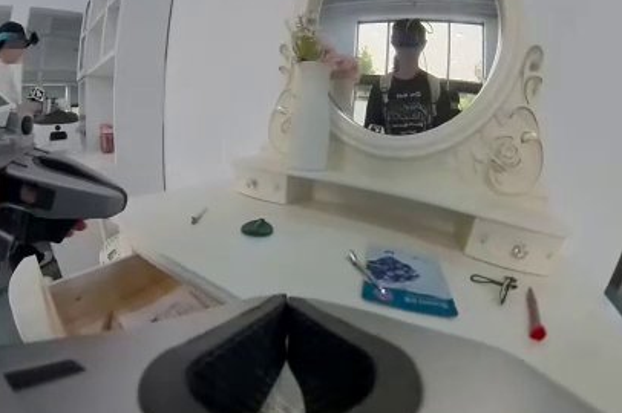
- Along the viewing direction, how far away is the white vase at pixel (311, 104) (metres)? Reply in plain English.
- Looking through the camera, the white vase at pixel (311, 104) is about 0.474 meters away.
- What's the real length of the white vase at pixel (311, 104), longest dimension (metres)? Reply in plain English.
- The longest side of the white vase at pixel (311, 104) is approximately 0.230 meters.
- What's the minimum gripper opening that fits around the white vase at pixel (311, 104) (metres)? Reply in plain English.
- The white vase at pixel (311, 104) measures 0.080 meters across.
